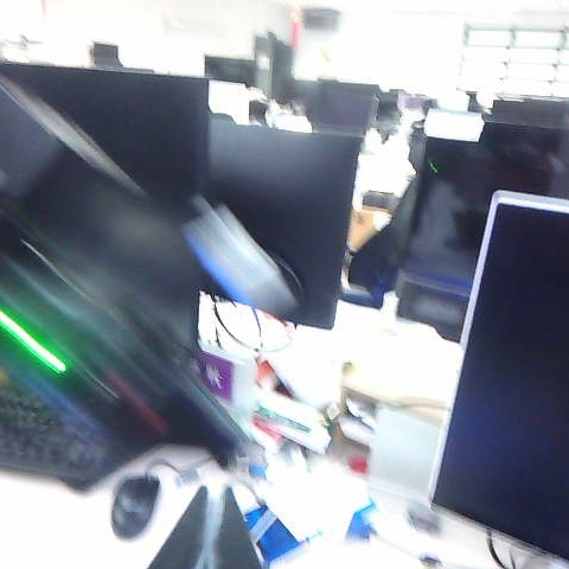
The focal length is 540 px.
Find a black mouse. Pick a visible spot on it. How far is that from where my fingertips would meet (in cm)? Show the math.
Where the fingertips would meet: at (213, 492), depth ≈ 9.6 cm
Black mouse: at (134, 498), depth ≈ 72.2 cm
Forward = object depth - fingertip depth = 72.2 - 9.6 = 62.6 cm
Right of the fingertips ≈ -16.4 cm
Down from the fingertips ≈ 25.1 cm
Total distance = √(forward² + right² + down²) = √(62.6² + (-16.4)² + 25.1²) = 69.4 cm
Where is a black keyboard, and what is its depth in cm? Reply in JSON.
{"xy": [2, 429], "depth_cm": 82.7}
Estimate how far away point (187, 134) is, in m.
0.563
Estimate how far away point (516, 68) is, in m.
4.619
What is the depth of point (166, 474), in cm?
81.8
